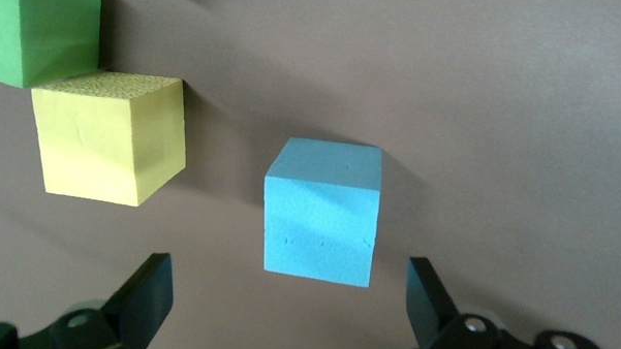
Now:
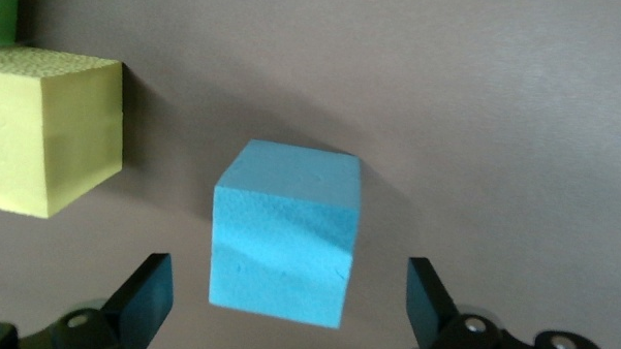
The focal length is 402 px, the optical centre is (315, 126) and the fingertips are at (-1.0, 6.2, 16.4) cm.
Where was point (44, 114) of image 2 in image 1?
[133, 126]
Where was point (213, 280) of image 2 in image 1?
[266, 250]
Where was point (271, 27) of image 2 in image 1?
[302, 43]
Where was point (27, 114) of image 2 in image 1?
[120, 127]
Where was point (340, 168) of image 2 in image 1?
[365, 158]
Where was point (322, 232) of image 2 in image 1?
[352, 210]
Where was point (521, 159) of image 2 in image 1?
[523, 144]
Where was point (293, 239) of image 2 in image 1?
[329, 216]
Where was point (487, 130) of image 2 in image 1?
[491, 120]
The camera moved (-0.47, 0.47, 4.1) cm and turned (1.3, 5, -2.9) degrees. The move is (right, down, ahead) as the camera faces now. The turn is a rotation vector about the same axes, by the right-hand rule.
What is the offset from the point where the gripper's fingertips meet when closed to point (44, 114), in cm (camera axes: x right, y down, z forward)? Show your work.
Match in image 1: (133, 126)
Lens distortion: small
With the camera's turn undone = (133, 126) rotated by (-1.3, -5, 2.9) degrees = (89, 125)
Shift in x = 89 - 44 = 45 px
Pixels from centre = 89 - 315 = -226 px
Depth = (focal length * move right - pixels from centre * move ahead) / shift = (402 * (-0.47) - (-226) * 4.1) / 45 = (-188.94 - (-926.6)) / 45 = 737.66 / 45 = 16.4 cm
Right of the camera = (x - centre x) * depth / focal length = (44 - 315) * 16.4 / 402 = -11.1 cm
Down from the camera = (y - centre y) * depth / focal length = (114 - 126) * 16.4 / 402 = -0.5 cm
From the fingertips = (right, down, depth) - fingertips = (-11.1, -0.5, 16.4) - (-1.0, 6.2, 16.4) = (-10.1, -6.7, 0.0) cm
Is that point where the fingertips would close? no
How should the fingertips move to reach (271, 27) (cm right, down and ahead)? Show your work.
Match in image 1: (302, 43)
Lens distortion: small
With the camera's turn undone = (302, 43) rotated by (-1.3, -5, 2.9) degrees = (271, 51)
Shift in y = 51 - 27 = 24 px
Pixels from centre = 51 - 126 = -75 px
Depth = (focal length * move down - pixels from centre * move ahead) / shift = (402 * 0.47 - (-75) * 4.1) / 24 = (188.94 - (-307.5)) / 24 = 496.44 / 24 = 20.7 cm
Right of the camera = (x - centre x) * depth / focal length = (271 - 315) * 20.7 / 402 = -2.3 cm
Down from the camera = (y - centre y) * depth / focal length = (27 - 126) * 20.7 / 402 = -5.1 cm
From the fingertips = (right, down, depth) - fingertips = (-2.3, -5.1, 20.7) - (-1.0, 6.2, 16.4) = (-1.3, -11.3, 4.3) cm
Is that point where the fingertips would close? no
